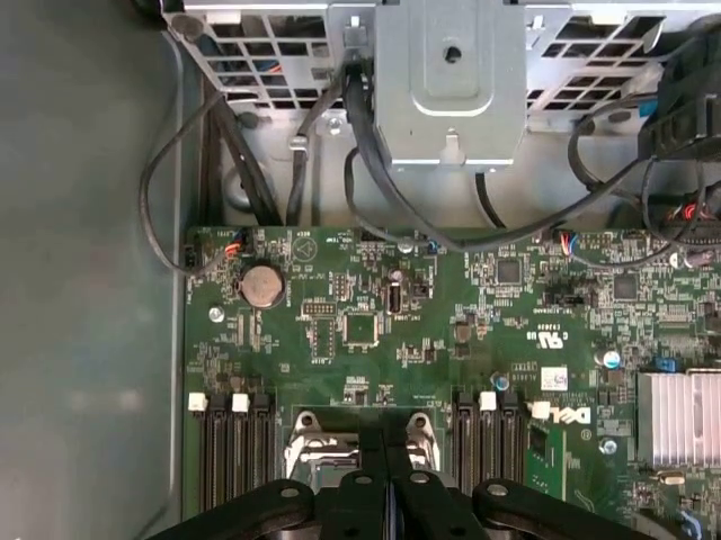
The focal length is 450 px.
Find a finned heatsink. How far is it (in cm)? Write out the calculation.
Location: (678, 415)
Endpoints: (679, 374), (679, 466)
Span in the image = 466 - 374 = 92 px
True span ~ 4.4 cm
Distance = focal length * true span / span in the image = 450 * 4.4 / 92 = 21.5 cm
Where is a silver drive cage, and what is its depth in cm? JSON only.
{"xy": [452, 78], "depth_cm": 14.3}
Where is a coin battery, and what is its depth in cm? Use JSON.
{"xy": [261, 285], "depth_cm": 21.8}
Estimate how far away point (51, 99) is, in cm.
13.1
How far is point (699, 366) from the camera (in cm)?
21.8
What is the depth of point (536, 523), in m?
0.096
